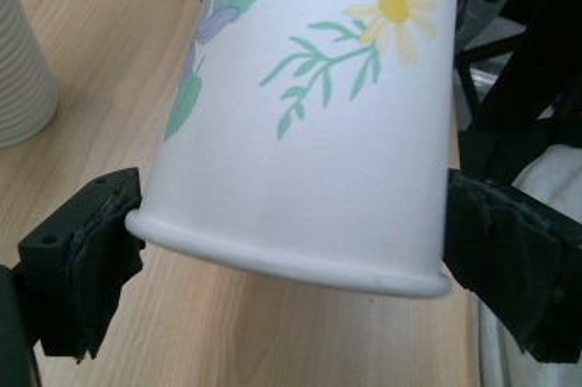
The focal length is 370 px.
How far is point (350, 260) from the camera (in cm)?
6.2
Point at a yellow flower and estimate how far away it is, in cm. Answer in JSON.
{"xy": [399, 7], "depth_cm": 6.8}
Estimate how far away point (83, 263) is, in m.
0.07
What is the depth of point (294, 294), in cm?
20.9
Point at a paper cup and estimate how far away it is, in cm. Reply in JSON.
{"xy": [296, 187], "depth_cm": 6.3}
